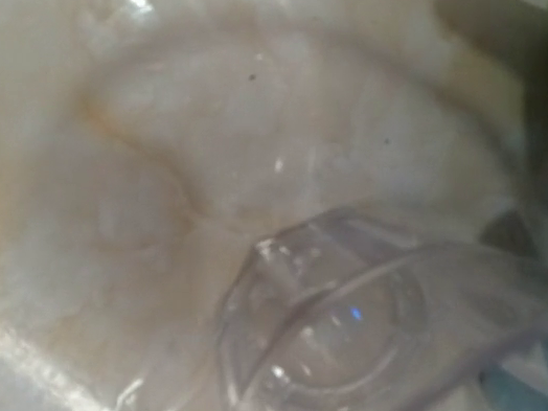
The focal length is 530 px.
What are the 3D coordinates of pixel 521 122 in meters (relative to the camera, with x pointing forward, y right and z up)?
(0.154, 0.076, 0.025)

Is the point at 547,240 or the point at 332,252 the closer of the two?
the point at 332,252

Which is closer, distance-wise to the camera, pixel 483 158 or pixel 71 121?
pixel 71 121

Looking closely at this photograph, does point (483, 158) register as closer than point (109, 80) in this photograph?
No

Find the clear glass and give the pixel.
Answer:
(373,346)

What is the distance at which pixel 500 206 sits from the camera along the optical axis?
0.518ft

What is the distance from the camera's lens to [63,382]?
134 mm

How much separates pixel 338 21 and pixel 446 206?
2.44 inches

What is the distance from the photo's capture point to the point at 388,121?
14.3 cm

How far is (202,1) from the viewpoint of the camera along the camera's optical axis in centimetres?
12.6

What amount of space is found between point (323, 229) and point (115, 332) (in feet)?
0.202

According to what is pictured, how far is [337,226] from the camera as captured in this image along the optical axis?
0.473 feet

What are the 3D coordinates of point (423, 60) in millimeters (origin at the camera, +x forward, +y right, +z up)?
(143, 42, 41)

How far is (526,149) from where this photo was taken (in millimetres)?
157

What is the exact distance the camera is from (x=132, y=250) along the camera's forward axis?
0.133 metres

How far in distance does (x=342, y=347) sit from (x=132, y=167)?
70 mm

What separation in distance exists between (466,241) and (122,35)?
0.114 metres

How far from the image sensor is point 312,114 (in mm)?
138
